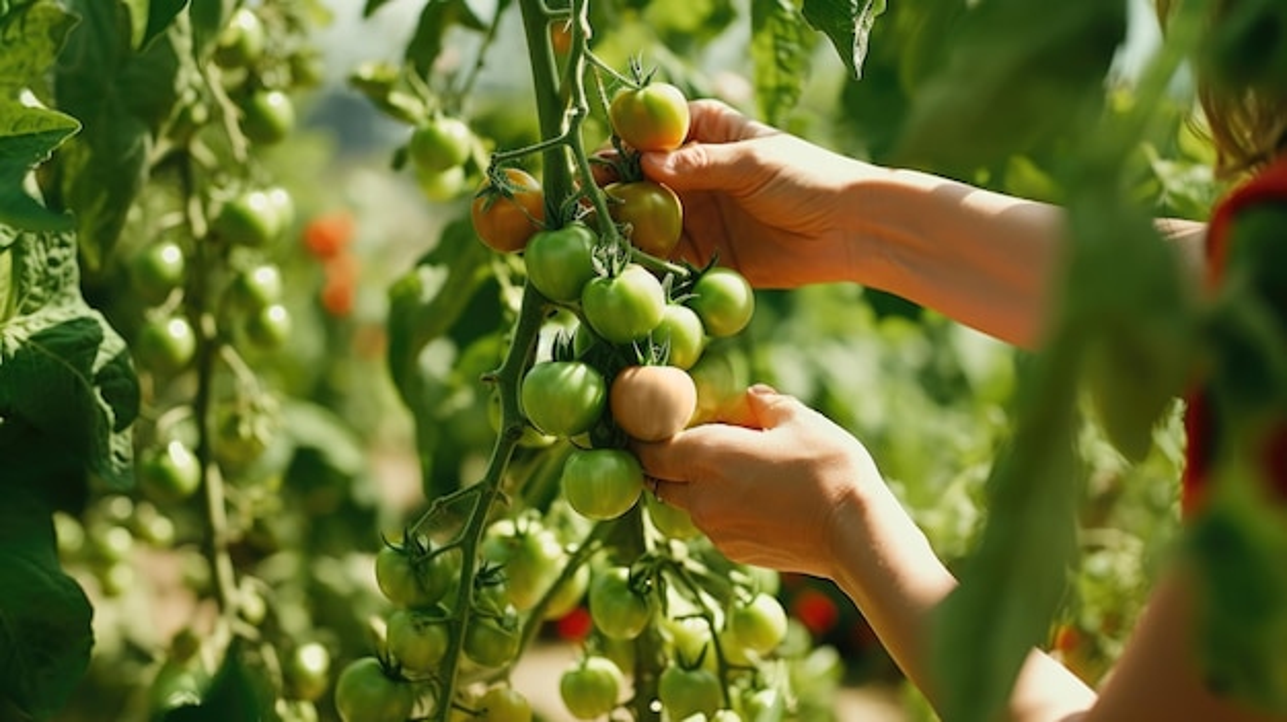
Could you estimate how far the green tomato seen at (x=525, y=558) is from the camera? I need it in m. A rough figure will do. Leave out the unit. 1.6
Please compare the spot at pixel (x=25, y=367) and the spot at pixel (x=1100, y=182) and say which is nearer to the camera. spot at pixel (x=1100, y=182)
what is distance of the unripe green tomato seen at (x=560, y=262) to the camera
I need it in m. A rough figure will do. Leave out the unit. 1.4
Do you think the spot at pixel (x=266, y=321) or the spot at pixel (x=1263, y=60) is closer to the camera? spot at pixel (x=1263, y=60)
